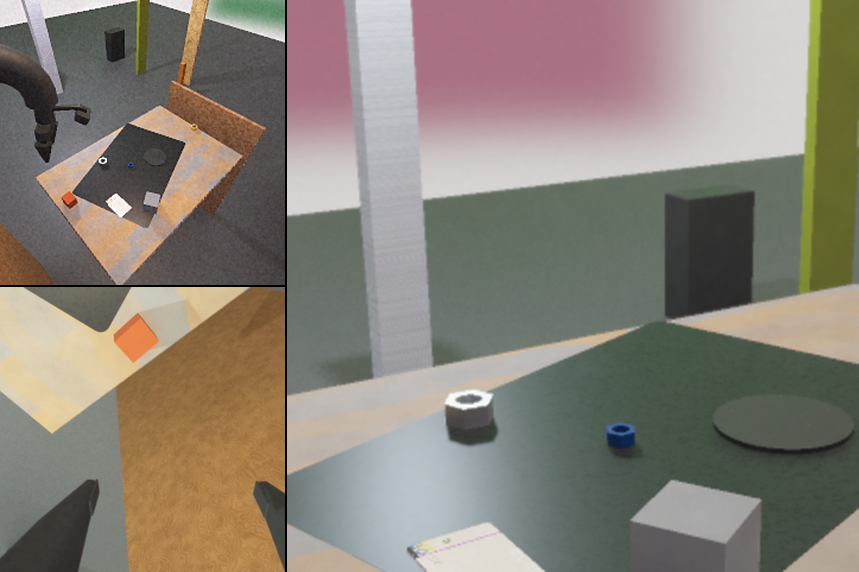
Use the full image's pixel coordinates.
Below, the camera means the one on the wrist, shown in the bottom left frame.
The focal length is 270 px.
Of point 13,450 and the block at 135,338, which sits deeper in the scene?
point 13,450
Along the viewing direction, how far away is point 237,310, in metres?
0.769 m
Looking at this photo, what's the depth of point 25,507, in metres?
1.534 m
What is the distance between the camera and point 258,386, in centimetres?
50.1 cm
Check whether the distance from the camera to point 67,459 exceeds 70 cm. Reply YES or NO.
YES
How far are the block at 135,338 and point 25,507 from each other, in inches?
57.9 in
